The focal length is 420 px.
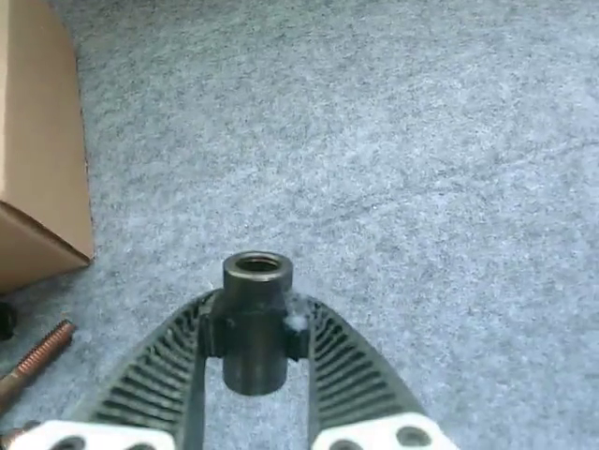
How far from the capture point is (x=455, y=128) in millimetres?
225

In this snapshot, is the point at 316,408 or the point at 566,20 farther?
the point at 566,20

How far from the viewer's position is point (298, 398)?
174mm

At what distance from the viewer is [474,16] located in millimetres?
262

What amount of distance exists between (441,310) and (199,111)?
177 mm

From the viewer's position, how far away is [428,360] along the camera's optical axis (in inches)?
6.83

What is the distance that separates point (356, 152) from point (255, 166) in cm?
5.5

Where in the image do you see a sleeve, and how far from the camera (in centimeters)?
(256, 277), 10.5 centimeters

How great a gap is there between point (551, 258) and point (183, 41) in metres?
0.256

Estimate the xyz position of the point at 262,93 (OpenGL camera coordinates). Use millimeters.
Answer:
(-19, 75, -258)

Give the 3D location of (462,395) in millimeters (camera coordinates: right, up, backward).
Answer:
(66, -69, -166)

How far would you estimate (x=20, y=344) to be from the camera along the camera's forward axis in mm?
204

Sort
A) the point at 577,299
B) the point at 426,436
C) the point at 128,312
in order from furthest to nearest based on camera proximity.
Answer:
1. the point at 128,312
2. the point at 577,299
3. the point at 426,436

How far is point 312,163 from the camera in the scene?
8.99 inches

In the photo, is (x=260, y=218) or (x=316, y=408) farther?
(x=260, y=218)

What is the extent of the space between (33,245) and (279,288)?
0.138 metres

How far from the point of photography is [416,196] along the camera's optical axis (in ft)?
0.688

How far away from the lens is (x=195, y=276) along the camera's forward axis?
0.207 m
